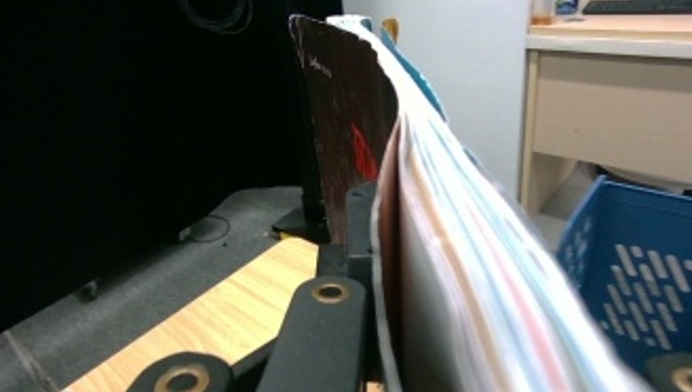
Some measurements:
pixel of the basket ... column 678, row 275
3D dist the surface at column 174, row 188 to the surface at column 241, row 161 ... 32 cm.
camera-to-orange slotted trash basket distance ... Orange slotted trash basket not visible.
